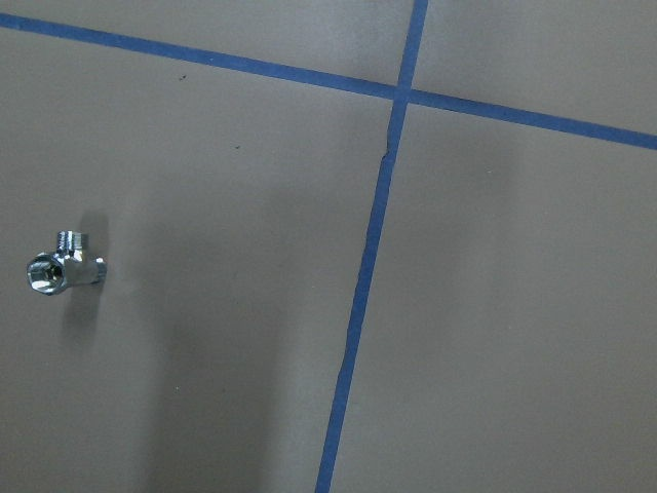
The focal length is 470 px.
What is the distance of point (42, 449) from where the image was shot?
13.80 inches

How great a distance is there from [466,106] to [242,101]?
0.164m

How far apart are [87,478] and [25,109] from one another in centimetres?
27.7

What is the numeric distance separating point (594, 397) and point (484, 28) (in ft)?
0.923

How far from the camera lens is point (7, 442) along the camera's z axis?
13.81 inches

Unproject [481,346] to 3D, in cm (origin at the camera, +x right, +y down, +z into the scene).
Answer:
(11.1, 7.4, 34.6)

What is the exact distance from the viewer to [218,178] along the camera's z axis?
34.9cm

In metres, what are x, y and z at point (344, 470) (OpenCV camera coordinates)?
(0.011, 0.165, 0.347)

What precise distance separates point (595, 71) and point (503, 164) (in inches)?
3.77

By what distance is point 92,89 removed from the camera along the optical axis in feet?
1.151

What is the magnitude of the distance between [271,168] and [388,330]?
14.6 centimetres

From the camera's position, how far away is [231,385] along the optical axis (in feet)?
1.144

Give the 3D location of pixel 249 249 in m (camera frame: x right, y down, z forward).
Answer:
(-0.059, 0.003, 0.349)

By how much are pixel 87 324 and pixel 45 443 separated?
0.094 metres

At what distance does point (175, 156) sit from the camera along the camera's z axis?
35.0cm

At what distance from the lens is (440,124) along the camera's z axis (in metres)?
0.347

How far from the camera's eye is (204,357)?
1.145 ft

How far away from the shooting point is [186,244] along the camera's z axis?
0.349 metres
